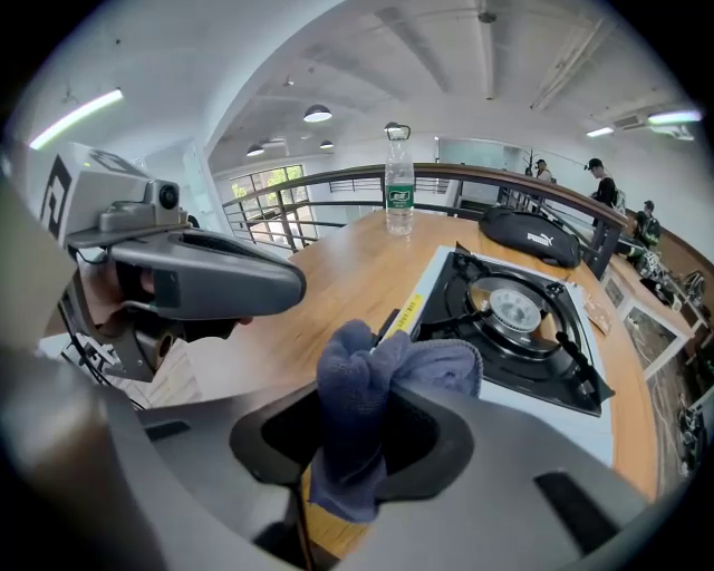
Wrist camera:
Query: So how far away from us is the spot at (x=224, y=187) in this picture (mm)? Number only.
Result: 3680
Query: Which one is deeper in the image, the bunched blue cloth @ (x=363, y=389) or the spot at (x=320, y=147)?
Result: spot at (x=320, y=147)
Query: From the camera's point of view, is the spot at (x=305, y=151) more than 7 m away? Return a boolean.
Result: False
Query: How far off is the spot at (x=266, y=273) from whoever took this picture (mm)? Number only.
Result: 78
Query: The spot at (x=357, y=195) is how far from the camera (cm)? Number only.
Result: 568.6
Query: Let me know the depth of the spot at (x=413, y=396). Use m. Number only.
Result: 0.072
